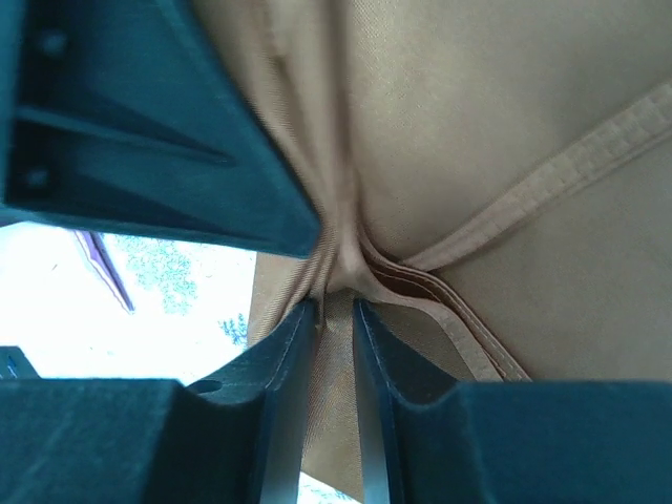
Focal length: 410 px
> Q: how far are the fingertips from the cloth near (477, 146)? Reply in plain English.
The Euclidean distance from the gripper fingertips to the cloth near (477, 146) is 73 millimeters.
